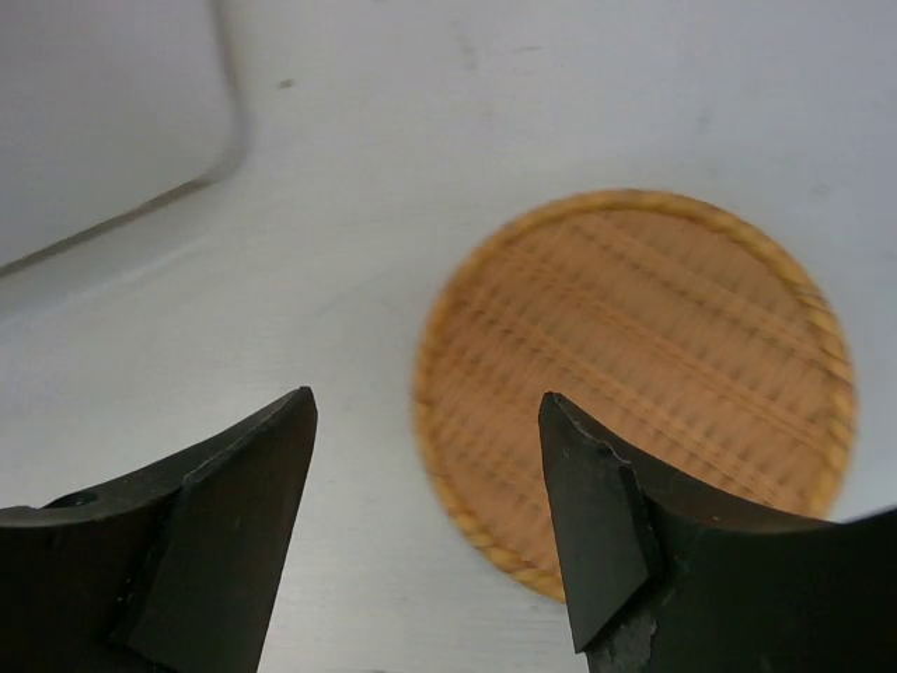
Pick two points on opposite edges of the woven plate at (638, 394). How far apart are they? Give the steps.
True span ≈ 17.7 cm
Edges: (418, 446), (831, 312)
Span in the image = √((831 − 418)² + (446 − 312)²) = 434 px
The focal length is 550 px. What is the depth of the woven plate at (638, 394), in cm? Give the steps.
Depth = focal length × true span ÷ span in the image = 550 × 17.7 ÷ 434 = 22.4 cm
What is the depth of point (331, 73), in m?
0.318
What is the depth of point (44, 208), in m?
0.289
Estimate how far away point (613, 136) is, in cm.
26.7
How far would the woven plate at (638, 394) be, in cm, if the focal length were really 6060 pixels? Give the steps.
Depth = focal length × true span ÷ span in the image = 6060 × 17.7 ÷ 434 = 247.1 cm
